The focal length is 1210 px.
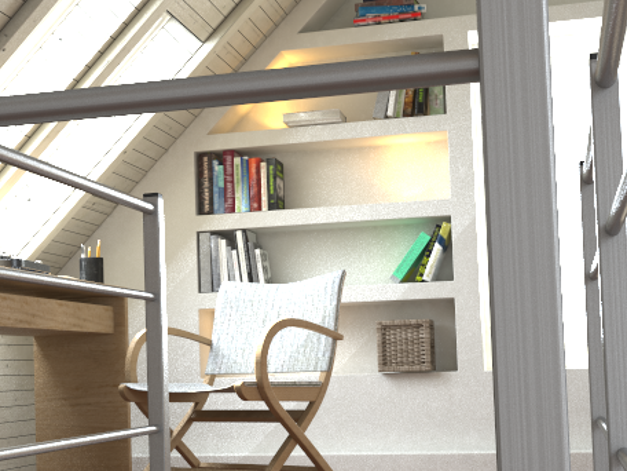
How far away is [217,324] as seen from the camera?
160 inches

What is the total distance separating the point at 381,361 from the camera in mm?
4733

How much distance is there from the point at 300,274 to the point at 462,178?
80 cm

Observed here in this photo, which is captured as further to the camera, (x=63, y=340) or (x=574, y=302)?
(x=574, y=302)

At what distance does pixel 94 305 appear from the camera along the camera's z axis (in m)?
4.30

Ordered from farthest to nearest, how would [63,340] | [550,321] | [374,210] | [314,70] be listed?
[374,210] → [63,340] → [314,70] → [550,321]

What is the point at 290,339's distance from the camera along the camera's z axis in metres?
3.89

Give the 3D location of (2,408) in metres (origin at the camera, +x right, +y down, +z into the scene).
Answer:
(-1.22, 0.67, 4.62)

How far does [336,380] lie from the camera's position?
480 centimetres

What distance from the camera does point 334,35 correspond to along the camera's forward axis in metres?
4.94

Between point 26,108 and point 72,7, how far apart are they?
11.3 ft

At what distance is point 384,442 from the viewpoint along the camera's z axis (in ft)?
15.5

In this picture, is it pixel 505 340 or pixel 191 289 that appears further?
pixel 191 289

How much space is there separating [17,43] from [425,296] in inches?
79.4

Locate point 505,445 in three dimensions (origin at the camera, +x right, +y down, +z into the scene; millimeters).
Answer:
(89, 98, 568)

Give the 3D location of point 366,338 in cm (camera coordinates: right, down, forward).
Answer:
(21, 42, 500)

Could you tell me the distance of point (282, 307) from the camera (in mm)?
3969

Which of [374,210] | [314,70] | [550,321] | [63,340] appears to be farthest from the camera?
[374,210]

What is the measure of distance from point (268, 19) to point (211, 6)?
55 centimetres

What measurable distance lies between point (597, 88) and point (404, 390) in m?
3.43

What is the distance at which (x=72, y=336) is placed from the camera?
14.8 ft

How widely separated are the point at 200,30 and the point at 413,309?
143 cm
